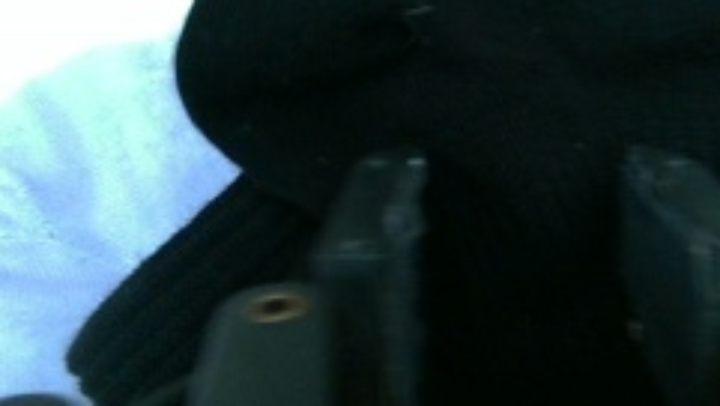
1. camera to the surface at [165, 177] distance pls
4.2 in.
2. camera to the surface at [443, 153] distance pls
3.8 in.
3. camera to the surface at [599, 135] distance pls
3.6 in.
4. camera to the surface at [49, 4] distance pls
5.4 in.
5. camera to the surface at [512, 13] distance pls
3.8 in.
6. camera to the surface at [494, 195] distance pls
3.7 in.
